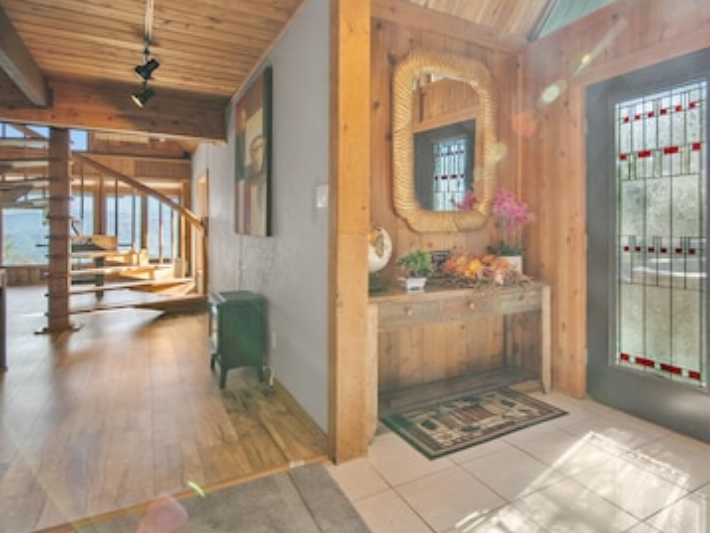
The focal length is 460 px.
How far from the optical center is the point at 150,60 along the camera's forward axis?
3.83 m

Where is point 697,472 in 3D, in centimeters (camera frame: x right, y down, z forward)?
(164, 97, 203)

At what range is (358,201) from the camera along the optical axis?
2.33 meters

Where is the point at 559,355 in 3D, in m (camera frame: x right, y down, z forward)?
(1.48, 0.61, 3.12)

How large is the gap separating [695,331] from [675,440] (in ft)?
1.99

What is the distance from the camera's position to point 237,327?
3667 millimetres

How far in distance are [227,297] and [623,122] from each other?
3.18 metres

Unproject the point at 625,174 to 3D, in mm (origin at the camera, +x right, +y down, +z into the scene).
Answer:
(1710, -585, 2616)

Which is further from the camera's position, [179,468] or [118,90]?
[118,90]

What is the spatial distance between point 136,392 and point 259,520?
6.54 feet

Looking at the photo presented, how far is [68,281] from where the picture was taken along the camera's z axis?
5.60 m

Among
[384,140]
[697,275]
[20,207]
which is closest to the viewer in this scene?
[697,275]

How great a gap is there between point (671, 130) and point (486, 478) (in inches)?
84.1

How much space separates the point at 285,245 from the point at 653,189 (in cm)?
237

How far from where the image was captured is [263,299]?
379 cm

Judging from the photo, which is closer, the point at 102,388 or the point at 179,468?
the point at 179,468

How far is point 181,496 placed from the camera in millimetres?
2238

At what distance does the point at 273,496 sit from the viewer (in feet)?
7.12

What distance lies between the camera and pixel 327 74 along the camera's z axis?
7.99 feet

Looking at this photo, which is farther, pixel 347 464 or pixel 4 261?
pixel 4 261

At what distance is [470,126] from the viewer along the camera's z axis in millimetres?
3224

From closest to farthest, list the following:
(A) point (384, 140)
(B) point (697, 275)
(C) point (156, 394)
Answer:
(B) point (697, 275)
(A) point (384, 140)
(C) point (156, 394)

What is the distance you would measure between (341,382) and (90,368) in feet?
9.10
